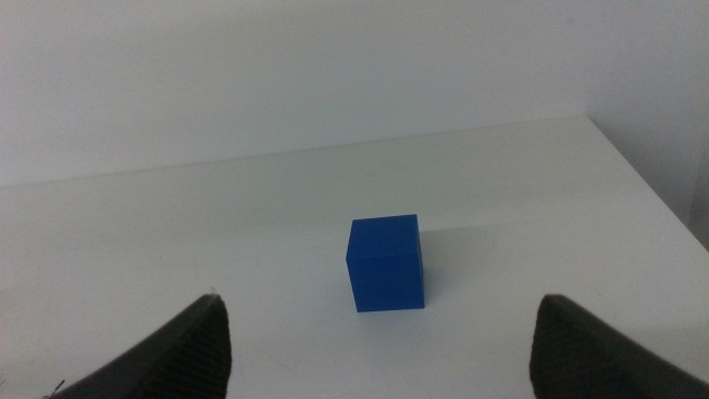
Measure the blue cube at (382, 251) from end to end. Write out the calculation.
Real span ≈ 6.7 cm
Edge pixels: (380, 217), (388, 310)
Span in pixels = √((388 − 380)² + (310 − 217)²) = 93 px
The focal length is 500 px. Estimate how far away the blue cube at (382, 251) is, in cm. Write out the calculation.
Distance = focal length × real span / span in pixels = 500 × 6.7 / 93 = 36.0 cm
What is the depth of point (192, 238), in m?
0.499
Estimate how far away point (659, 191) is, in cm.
65.8
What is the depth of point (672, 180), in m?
0.647
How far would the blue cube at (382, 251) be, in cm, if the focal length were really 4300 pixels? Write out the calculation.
Distance = focal length × real span / span in pixels = 4300 × 6.7 / 93 = 309.8 cm
